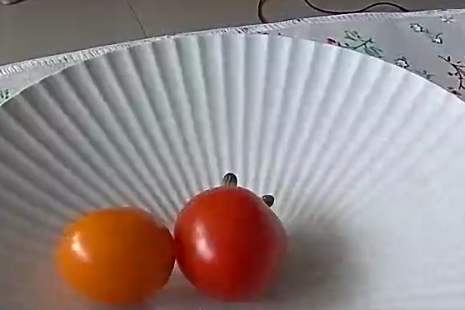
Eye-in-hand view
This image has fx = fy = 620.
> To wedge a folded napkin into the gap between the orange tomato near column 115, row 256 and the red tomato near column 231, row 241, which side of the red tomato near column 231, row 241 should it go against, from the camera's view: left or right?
Left.
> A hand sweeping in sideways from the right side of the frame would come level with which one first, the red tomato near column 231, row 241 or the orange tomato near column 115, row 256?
The red tomato.
